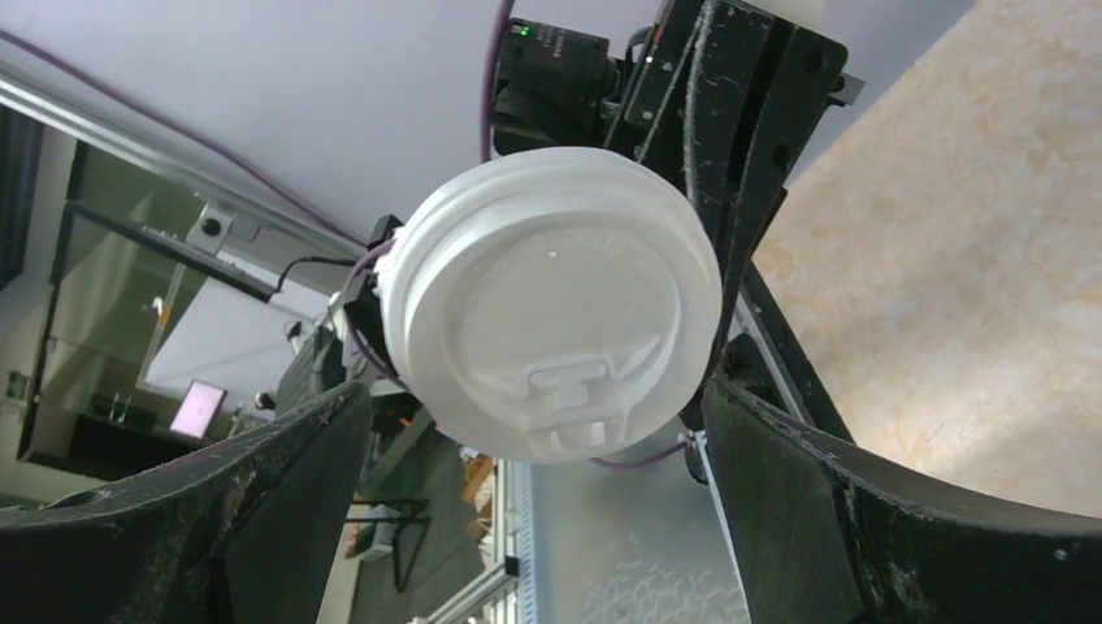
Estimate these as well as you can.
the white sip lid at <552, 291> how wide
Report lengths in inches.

It measures about 3.3 inches.

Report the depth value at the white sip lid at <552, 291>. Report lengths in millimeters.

About 133 millimeters from the camera.

